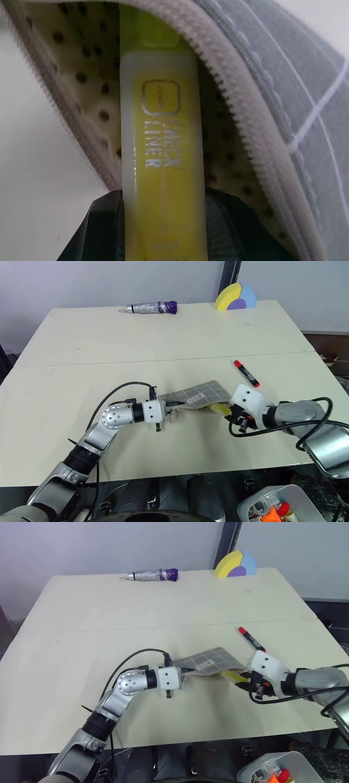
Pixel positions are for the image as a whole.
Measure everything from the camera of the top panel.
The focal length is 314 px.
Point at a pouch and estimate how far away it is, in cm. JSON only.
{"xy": [297, 118], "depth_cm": 7.4}
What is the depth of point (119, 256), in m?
0.073
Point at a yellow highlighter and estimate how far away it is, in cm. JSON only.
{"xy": [162, 165], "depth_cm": 8.9}
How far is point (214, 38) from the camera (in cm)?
6.3
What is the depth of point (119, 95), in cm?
11.0
